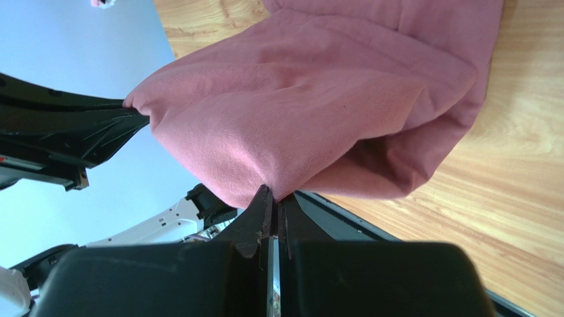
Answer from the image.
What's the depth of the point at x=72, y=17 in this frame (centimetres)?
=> Somewhere near 61.4 centimetres.
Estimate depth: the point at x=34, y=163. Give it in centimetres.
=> Maybe 21.2 centimetres.
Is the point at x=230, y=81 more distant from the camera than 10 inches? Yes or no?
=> No.
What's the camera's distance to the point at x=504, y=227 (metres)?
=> It's roughly 0.233 metres from the lens.
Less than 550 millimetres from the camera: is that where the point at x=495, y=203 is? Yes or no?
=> Yes.
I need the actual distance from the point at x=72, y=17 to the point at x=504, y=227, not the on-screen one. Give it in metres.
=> I'd say 0.828 metres.
